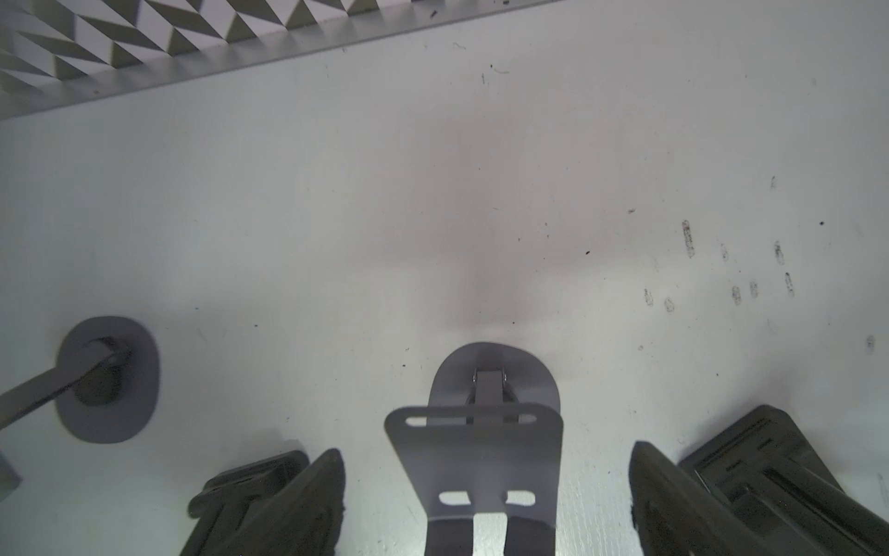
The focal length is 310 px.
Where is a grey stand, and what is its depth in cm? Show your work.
Pixel: (473, 412)
Edge pixels: (395, 449), (560, 449)
Span in pixels = 560 − 395 = 165 px
True span ≈ 5.6 cm
Depth = focal length × true span / span in pixels = 310 × 5.6 / 165 = 10.5 cm
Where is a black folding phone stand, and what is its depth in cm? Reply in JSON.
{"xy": [736, 522], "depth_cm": 6.2}
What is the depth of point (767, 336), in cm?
18.8
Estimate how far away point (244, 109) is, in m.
0.223
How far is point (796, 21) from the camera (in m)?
0.202
